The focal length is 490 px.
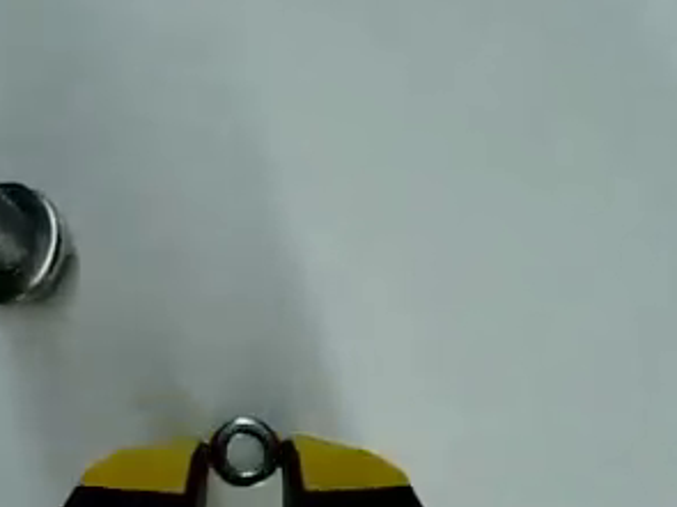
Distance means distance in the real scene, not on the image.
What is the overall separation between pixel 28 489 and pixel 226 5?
0.612 feet

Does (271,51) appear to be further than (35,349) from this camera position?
Yes

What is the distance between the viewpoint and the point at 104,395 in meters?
0.119

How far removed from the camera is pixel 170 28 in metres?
0.164

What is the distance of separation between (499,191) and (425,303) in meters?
0.051

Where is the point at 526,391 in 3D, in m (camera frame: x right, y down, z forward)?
(0.062, 0.044, 0.145)

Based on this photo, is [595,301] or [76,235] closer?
[76,235]

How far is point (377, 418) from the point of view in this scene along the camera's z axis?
133 millimetres

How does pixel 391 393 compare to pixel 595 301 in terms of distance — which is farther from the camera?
pixel 595 301

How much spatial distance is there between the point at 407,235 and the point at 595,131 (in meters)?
0.111

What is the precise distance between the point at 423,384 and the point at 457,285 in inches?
1.29

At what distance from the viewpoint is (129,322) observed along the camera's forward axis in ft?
0.416

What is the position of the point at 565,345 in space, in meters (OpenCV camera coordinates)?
(0.080, 0.031, 0.153)

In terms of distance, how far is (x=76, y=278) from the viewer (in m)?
0.127

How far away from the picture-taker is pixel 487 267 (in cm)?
15.5

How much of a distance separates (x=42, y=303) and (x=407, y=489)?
111 mm

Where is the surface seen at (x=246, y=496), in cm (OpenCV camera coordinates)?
(-2.2, 6.6, 11.9)

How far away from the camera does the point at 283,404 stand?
12.9cm

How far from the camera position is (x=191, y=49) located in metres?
0.162

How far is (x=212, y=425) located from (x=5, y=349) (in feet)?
0.214

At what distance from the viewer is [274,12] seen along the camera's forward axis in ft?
0.575
